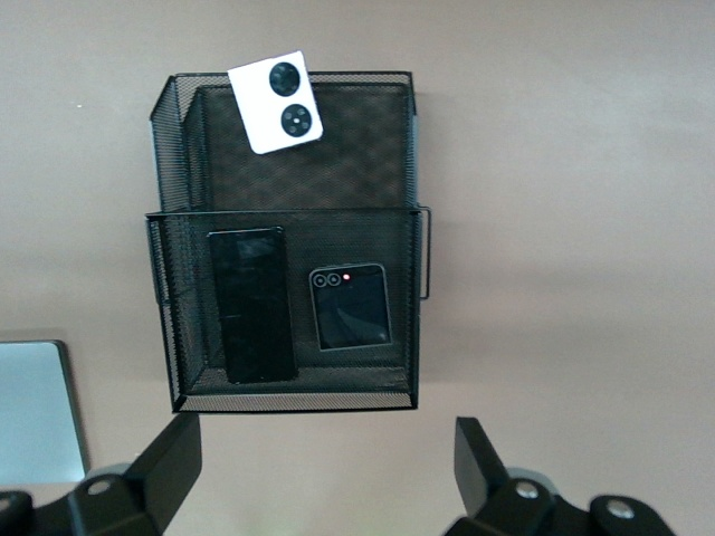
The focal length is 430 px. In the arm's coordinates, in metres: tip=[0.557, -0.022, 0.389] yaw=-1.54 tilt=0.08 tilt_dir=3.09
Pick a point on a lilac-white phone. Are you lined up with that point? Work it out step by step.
Lilac-white phone: pixel (276, 101)
Where the gripper would land: (347, 281)
Offset right in the image ≈ -0.068 m
Offset up in the image ≈ 0.171 m
Image right, in the arm's axes = (cos(yaw), sin(yaw)) = (cos(-1.54), sin(-1.54)) = (0.031, -1.000)
Image up, in the arm's axes = (-sin(yaw), cos(yaw)) = (1.000, 0.031)
Move = offset right × image right + offset up × image up = -0.068 × (0.031, -1.000) + 0.171 × (1.000, 0.031) = (0.169, 0.073) m
Goal = tip + move = (0.557, -0.022) + (0.169, 0.073) = (0.726, 0.051) m
Distance to move = √(0.169² + 0.073²) = 0.184 m
Lined up (within 0.02 m)? 0.184 ≥ 0.02, so no
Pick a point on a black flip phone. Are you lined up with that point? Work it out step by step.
Black flip phone: pixel (350, 307)
Where the gripper would land: (347, 281)
Offset right in the image ≈ 0.002 m
Offset up in the image ≈ -0.026 m
Image right, in the arm's axes = (cos(yaw), sin(yaw)) = (cos(-1.54), sin(-1.54)) = (0.031, -1.000)
Image up, in the arm's axes = (-sin(yaw), cos(yaw)) = (1.000, 0.031)
Move = offset right × image right + offset up × image up = 0.002 × (0.031, -1.000) + (-0.026) × (1.000, 0.031) = (-0.026, -0.003) m
Goal = tip + move = (0.557, -0.022) + (-0.026, -0.003) = (0.531, -0.025) m
Distance to move = √((-0.026)² + (-0.003)²) = 0.026 m
Lined up (within 0.02 m)? 0.026 ≥ 0.02, so no
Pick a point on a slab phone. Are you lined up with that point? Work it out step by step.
Slab phone: pixel (251, 304)
Where the gripper would land: (347, 281)
Offset right in the image ≈ -0.092 m
Offset up in the image ≈ -0.021 m
Image right, in the arm's axes = (cos(yaw), sin(yaw)) = (cos(-1.54), sin(-1.54)) = (0.031, -1.000)
Image up, in the arm's axes = (-sin(yaw), cos(yaw)) = (1.000, 0.031)
Move = offset right × image right + offset up × image up = -0.092 × (0.031, -1.000) + (-0.021) × (1.000, 0.031) = (-0.024, 0.091) m
Goal = tip + move = (0.557, -0.022) + (-0.024, 0.091) = (0.533, 0.069) m
Distance to move = √((-0.024)² + 0.091²) = 0.094 m
Lined up (within 0.02 m)? 0.094 ≥ 0.02, so no
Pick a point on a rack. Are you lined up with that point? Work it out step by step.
Rack: pixel (419, 257)
Where the gripper would land: (347, 281)
Offset right in the image ≈ 0.069 m
Offset up in the image ≈ 0.021 m
Image right, in the arm's axes = (cos(yaw), sin(yaw)) = (cos(-1.54), sin(-1.54)) = (0.031, -1.000)
Image up, in the arm's axes = (-sin(yaw), cos(yaw)) = (1.000, 0.031)
Move = offset right × image right + offset up × image up = 0.069 × (0.031, -1.000) + 0.021 × (1.000, 0.031) = (0.023, -0.068) m
Goal = tip + move = (0.557, -0.022) + (0.023, -0.068) = (0.580, -0.090) m
Distance to move = √(0.023² + (-0.068)²) = 0.072 m
Lined up (within 0.02 m)? 0.072 ≥ 0.02, so no
